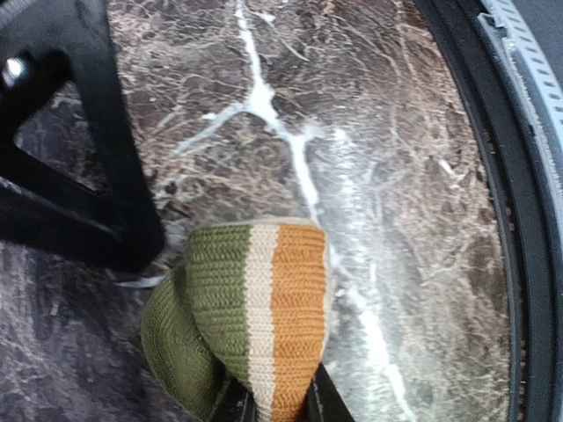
shallower of the shorter sock @ 255,299 and the spot at 412,175:
shorter sock @ 255,299
deeper of the spot at 274,130 and the spot at 211,231:
spot at 274,130
range to the spot at 515,86 (inches):
5.7
nearer item, the spot at 315,371 vs the spot at 265,136:
spot at 315,371
depth reading for the spot at 342,177 (inches):
4.9
